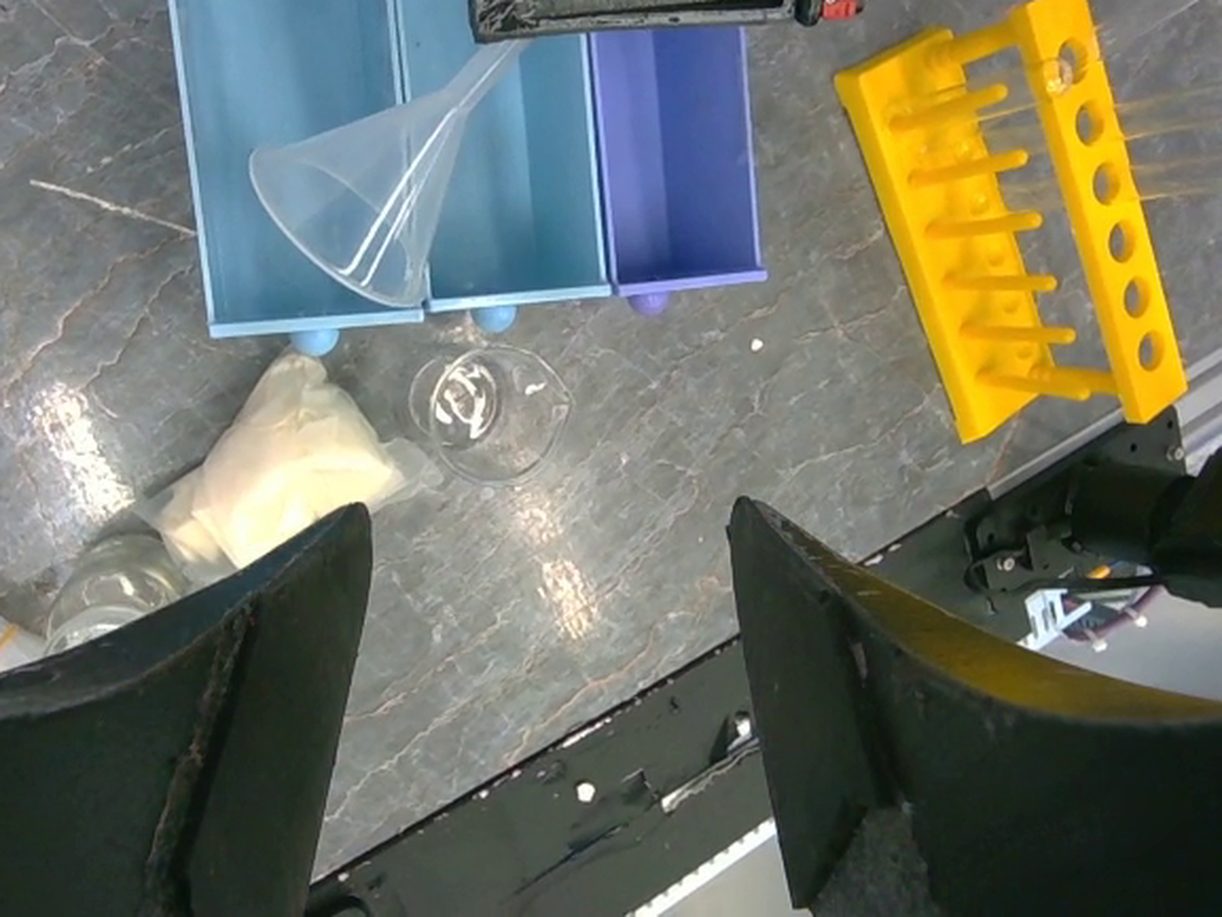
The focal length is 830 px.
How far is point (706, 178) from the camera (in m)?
0.388
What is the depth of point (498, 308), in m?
0.348
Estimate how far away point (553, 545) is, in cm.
42.1
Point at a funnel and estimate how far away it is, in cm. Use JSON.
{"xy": [356, 191], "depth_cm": 23.7}
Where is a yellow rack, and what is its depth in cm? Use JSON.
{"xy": [911, 102], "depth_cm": 45.6}
